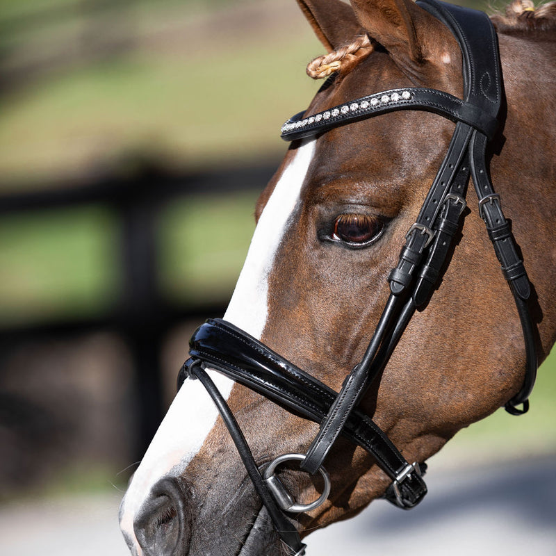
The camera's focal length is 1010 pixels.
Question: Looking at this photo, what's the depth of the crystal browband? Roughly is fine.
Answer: 1008 mm

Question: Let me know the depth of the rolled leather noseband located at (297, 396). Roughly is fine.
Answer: 1001 mm

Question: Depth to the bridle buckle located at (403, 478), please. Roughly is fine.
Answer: 1041 mm

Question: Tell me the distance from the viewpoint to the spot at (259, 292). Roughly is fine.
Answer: 1024 mm

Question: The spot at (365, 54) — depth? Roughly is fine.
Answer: 1067 mm

